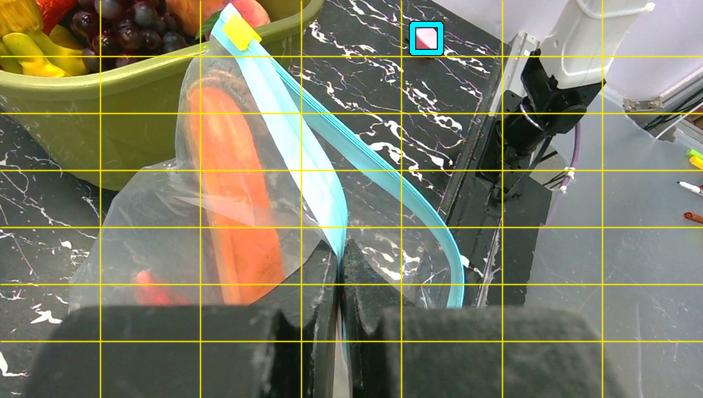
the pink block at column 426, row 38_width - 6.0 centimeters
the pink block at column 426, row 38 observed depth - 57.4 centimeters
